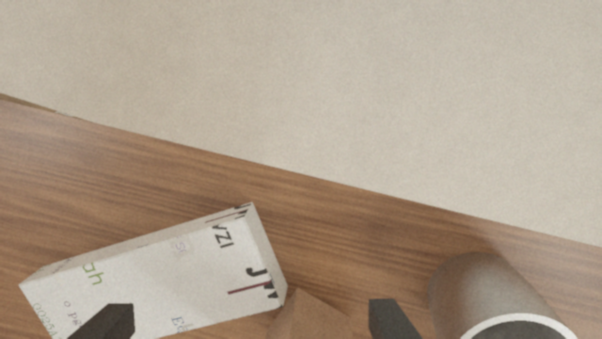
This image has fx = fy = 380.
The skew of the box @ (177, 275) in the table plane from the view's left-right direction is 20 deg.
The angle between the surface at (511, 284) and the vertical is 2 deg.
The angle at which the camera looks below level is 71 deg.
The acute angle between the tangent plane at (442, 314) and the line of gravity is 2 deg.
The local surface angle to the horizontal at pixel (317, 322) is 90 deg.
